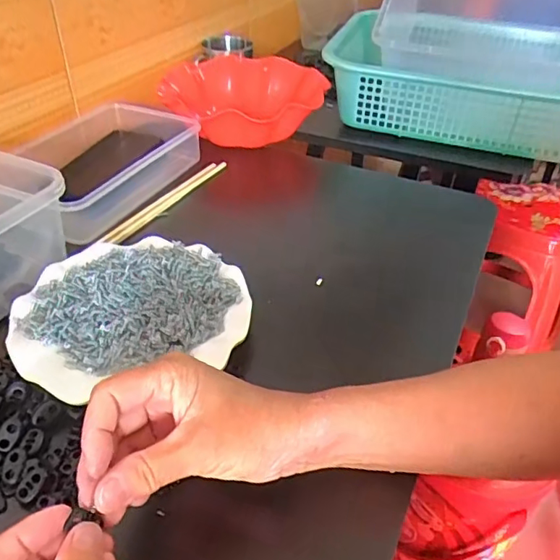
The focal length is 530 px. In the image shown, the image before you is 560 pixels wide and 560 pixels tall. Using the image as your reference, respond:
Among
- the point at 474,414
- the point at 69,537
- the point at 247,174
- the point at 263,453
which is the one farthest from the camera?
the point at 247,174

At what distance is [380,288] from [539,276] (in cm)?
82.0

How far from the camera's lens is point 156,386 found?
0.282 metres

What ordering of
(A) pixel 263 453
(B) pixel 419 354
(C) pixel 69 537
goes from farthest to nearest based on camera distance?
(B) pixel 419 354 > (A) pixel 263 453 > (C) pixel 69 537

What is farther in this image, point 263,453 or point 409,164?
point 409,164

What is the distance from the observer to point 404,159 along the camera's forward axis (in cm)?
73.1

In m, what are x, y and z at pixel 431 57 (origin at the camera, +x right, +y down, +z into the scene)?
(0.180, -0.264, 0.630)

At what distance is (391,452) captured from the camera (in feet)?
1.016

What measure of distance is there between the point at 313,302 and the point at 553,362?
8.41 inches

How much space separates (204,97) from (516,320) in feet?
1.851

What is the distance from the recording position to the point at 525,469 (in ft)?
1.090

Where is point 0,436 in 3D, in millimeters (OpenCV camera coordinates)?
(-182, 102, 346)

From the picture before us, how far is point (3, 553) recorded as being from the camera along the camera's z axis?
0.233 m

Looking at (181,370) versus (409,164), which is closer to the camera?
(181,370)

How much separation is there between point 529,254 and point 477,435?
93.1 cm

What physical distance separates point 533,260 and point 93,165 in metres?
0.903

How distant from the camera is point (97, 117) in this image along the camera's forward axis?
0.700 m

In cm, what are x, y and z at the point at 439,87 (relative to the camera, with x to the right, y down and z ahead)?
(20.0, -24.1, 66.4)

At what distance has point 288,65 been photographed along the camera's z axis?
31.80 inches

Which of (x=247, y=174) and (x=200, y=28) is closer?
(x=247, y=174)

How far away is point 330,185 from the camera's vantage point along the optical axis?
70.8 cm

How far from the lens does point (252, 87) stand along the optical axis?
84.1cm

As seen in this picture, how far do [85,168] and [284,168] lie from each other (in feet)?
0.936
